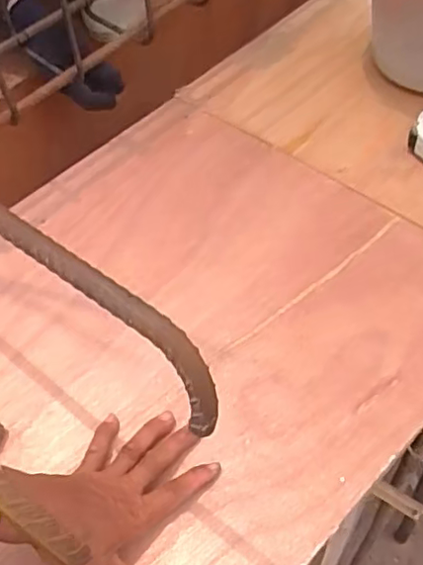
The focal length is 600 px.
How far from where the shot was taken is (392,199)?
0.707 metres

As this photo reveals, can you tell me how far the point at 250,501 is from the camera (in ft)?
1.569

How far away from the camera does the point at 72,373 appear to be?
1.858ft

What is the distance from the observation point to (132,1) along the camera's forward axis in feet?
3.233

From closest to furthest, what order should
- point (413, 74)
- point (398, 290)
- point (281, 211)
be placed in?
point (398, 290), point (281, 211), point (413, 74)

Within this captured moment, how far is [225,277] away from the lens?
63.1 cm

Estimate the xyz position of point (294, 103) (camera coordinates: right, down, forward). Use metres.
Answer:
(0.106, -0.224, 0.819)

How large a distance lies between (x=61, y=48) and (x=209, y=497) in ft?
2.293

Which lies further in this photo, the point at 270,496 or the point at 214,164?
the point at 214,164

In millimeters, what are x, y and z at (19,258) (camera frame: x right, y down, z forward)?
(-206, -22, 654)

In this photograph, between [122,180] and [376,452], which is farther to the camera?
[122,180]

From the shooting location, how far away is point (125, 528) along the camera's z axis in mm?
427

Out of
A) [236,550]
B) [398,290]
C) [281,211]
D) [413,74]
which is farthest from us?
[413,74]

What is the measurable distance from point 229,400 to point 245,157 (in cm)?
33.2

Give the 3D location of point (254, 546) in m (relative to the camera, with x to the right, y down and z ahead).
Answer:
(0.035, 0.211, 0.452)

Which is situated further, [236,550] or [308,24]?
[308,24]

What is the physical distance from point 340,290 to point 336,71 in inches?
15.06

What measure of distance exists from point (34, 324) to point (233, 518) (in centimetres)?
28.5

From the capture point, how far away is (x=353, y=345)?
0.569 metres

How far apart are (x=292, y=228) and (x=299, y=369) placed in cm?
18.4

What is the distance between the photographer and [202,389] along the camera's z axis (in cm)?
23.1

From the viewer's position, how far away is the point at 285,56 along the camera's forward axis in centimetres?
88.6

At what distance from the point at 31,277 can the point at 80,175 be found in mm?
179
